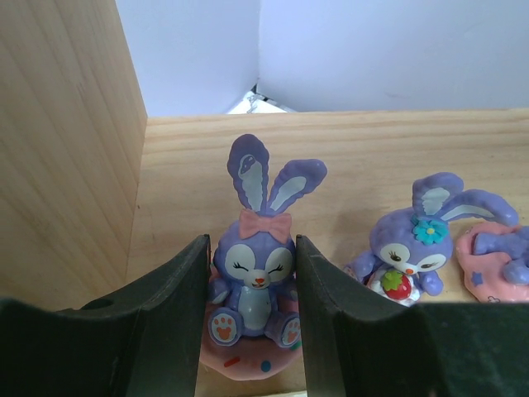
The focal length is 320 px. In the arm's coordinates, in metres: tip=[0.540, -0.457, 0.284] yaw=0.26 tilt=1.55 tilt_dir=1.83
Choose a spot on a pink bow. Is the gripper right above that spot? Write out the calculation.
Pink bow: pixel (265, 226)
Where the gripper would land: (252, 243)
Offset right in the picture ≈ 0.005 m
Offset up in the picture ≈ -0.004 m
Picture right, in the arm's axes = (cos(yaw), sin(yaw)) = (cos(0.26), sin(0.26)) = (0.966, 0.257)
Picture up, in the arm's axes = (-sin(yaw), cos(yaw)) = (-0.257, 0.966)
Move = offset right × picture right + offset up × picture up = 0.005 × (0.966, 0.257) + (-0.004) × (-0.257, 0.966) = (0.006, -0.003) m
Goal = tip + move = (0.540, -0.457) + (0.006, -0.003) = (0.546, -0.460) m
Length of the move = √(0.006² + (-0.003)²) = 0.007 m
Lined up (within 0.02 m)? 0.007 < 0.02, so yes
